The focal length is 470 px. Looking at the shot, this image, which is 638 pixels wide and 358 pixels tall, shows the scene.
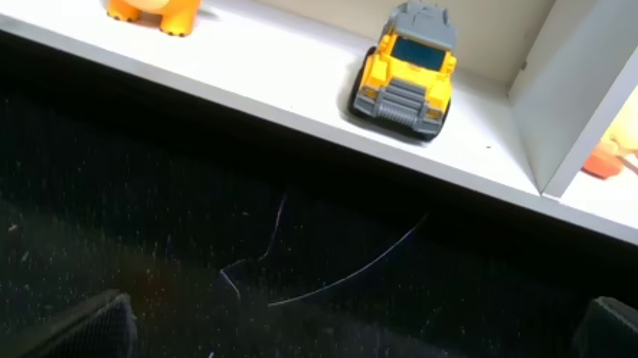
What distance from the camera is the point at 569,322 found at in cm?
34.1

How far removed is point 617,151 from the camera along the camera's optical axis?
35.0cm

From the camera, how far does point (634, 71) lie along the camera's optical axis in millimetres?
251

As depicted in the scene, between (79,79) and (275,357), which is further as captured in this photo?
(79,79)

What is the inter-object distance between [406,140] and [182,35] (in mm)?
187

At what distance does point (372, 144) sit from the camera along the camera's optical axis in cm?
30.2

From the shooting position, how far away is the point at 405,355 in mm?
280

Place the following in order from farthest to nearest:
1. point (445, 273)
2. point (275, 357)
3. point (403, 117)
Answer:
point (445, 273) > point (403, 117) > point (275, 357)

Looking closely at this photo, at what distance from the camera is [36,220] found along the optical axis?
294mm

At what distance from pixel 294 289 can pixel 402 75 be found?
15.2cm

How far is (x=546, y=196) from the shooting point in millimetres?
295

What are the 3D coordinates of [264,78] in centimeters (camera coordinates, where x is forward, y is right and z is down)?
(33.2, -3.8, -7.1)

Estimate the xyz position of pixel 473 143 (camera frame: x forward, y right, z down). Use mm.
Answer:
(335, 112, -26)

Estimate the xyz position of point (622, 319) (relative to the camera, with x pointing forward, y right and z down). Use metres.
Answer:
(0.084, 0.056, 0.026)

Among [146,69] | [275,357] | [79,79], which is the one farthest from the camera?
[79,79]

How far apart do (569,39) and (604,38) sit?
57mm

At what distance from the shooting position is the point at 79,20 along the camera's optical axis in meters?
0.33

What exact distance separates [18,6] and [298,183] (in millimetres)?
238

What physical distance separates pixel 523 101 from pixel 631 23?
0.14 metres

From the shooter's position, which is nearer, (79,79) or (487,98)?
(487,98)

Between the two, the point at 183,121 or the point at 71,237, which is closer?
the point at 71,237

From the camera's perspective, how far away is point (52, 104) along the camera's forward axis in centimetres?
39.9

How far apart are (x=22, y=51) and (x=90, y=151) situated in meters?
0.18
